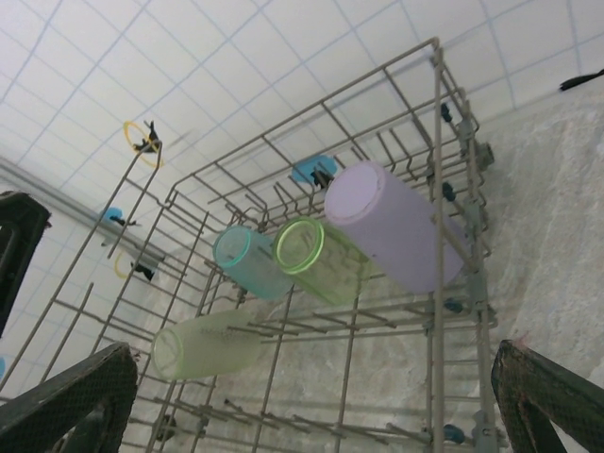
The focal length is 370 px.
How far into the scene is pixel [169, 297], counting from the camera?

Approximately 0.804 metres.

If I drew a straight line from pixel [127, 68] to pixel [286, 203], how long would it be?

Approximately 0.335 metres.

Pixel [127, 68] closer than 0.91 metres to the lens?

Yes.

